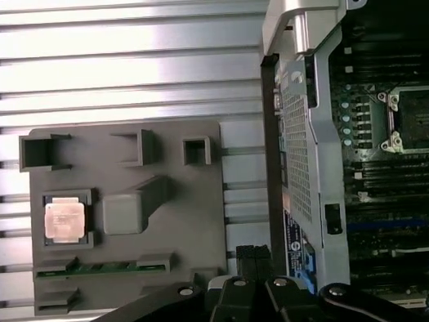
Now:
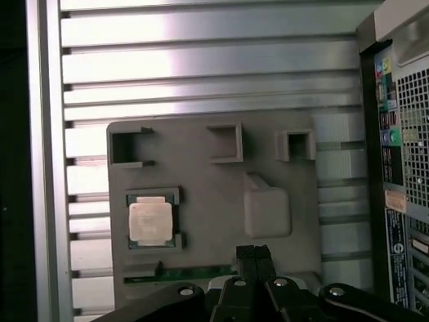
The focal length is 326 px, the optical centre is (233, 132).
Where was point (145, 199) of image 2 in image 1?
[60, 199]
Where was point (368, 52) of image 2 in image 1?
[267, 64]
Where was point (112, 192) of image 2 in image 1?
[32, 193]
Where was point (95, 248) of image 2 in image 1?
[19, 244]
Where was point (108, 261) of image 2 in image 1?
[29, 257]
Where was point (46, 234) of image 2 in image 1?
out of view
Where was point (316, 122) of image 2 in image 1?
[225, 128]
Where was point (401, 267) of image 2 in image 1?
[298, 264]
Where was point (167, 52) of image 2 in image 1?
[86, 64]
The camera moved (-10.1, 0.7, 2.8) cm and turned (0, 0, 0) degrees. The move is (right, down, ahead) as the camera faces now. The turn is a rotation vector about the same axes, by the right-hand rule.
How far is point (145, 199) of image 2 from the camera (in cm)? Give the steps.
Same point in image 1: (60, 199)
Lens distortion: small
Corrected for the turn = (60, 199) rotated by (0, 0, 0) degrees = (60, 199)
Shift in x = 60 − 145 = -85 px
Pixels from centre = 60 − 233 = -173 px
Depth = (focal length × move right − pixels from centre × move ahead) ÷ shift = (326 × (-10.1) − (-173) × 2.8) ÷ (-85) = (-3292.6 − (-484.4)) ÷ (-85) = -2808.2 ÷ (-85) = 33.0 cm
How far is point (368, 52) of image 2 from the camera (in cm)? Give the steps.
Same point in image 1: (267, 64)
Lens distortion: small
Corrected for the turn = (267, 64) rotated by (0, 0, 0) degrees = (267, 64)
Shift in x = 267 − 368 = -101 px
Pixels from centre = 267 − 233 = 34 px
Depth = (focal length × move right − pixels from centre × move ahead) ÷ shift = (326 × (-10.1) − 34 × 2.8) ÷ (-101) = (-3292.6 − 95.2) ÷ (-101) = -3387.8 ÷ (-101) = 33.5 cm
